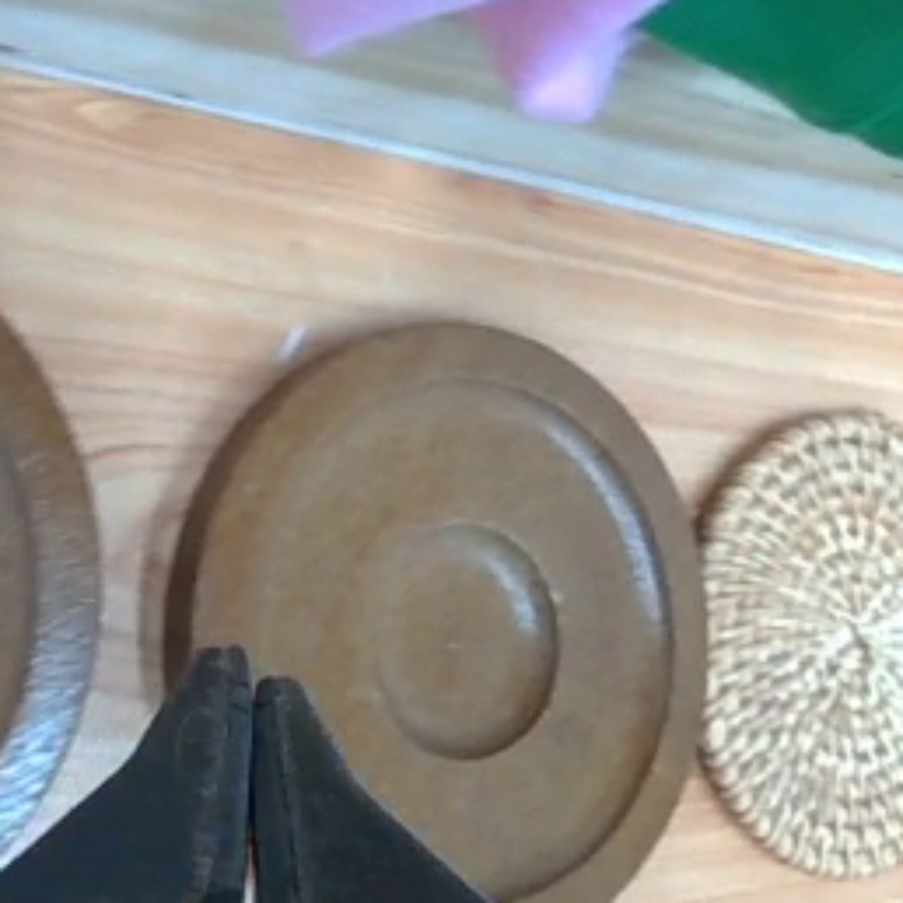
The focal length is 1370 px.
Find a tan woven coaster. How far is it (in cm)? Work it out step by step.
Position in the image: (845, 568)
Opposite edges: (850, 414), (850, 876)
Size in pixels = 876 - 414 = 462 px
Actual size ≈ 9.7 cm
Distance from the camera = focal length · actual size / size in pixels = 1370 · 9.7 / 462 = 28.8 cm
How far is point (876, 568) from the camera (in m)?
0.293
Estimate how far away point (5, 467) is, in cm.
19.3
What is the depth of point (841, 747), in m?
0.283
